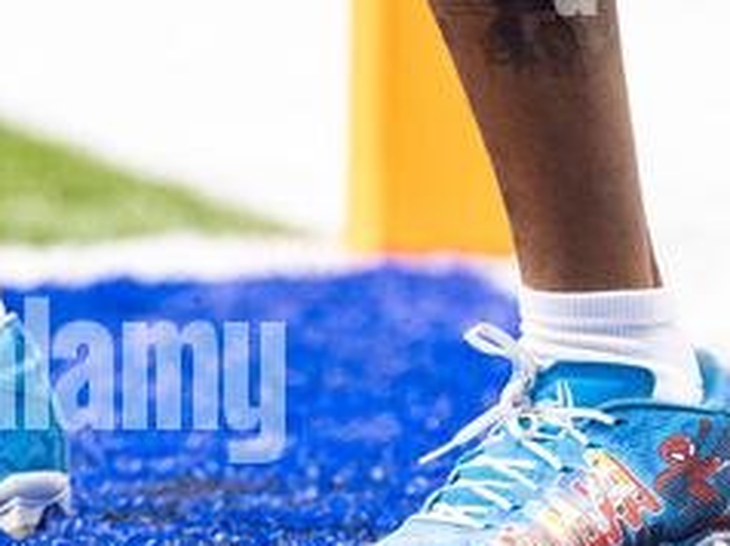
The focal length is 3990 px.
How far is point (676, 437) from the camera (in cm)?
202.6
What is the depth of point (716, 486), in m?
2.034
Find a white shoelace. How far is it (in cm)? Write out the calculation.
Position in the image: (516, 427)
Endpoints: (467, 526), (538, 363)
Span in pixels = sqrt((538 - 467)^2 + (526 - 363)^2) = 178 px
Real span: about 9.0 cm
Depth = focal length * real span / span in pixels = 3990 * 9.0 / 178 = 201.7 cm
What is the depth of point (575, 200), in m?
1.995
